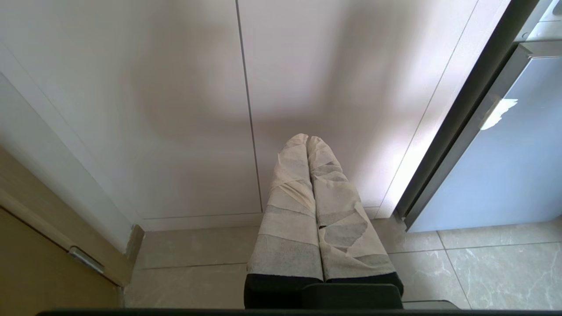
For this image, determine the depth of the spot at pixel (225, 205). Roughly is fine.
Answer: 41 inches
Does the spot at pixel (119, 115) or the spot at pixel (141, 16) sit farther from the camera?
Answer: the spot at pixel (119, 115)
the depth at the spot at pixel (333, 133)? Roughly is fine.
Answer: 31 inches
